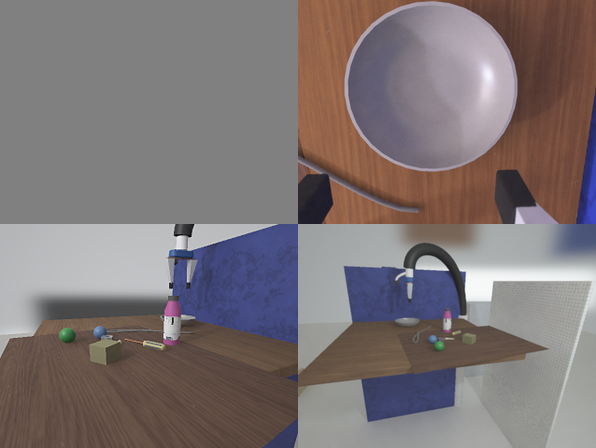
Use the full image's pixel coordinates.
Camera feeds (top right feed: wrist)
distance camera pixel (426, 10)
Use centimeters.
20.7
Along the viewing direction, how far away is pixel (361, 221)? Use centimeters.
29.4
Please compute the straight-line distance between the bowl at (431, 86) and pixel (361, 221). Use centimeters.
18.1
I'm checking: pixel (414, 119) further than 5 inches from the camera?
yes
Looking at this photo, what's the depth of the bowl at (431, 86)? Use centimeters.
25.2
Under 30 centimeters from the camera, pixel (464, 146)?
yes
